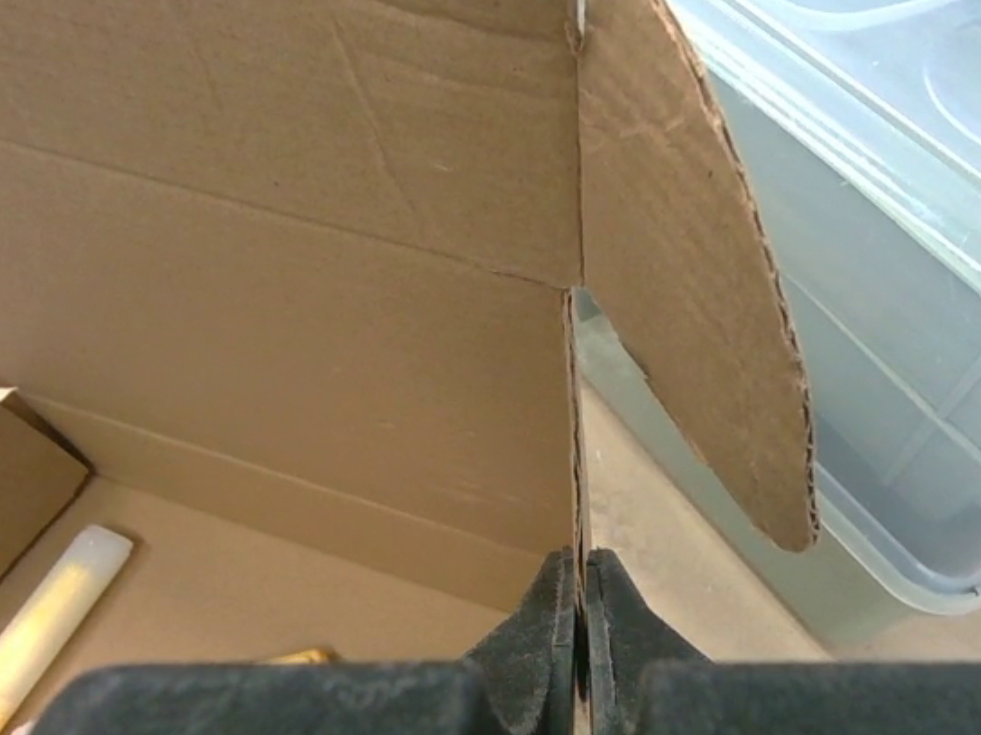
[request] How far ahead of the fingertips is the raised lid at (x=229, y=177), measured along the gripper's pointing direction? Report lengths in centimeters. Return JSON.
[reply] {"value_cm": 2.9}
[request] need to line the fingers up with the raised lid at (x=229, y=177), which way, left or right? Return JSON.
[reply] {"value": "left"}
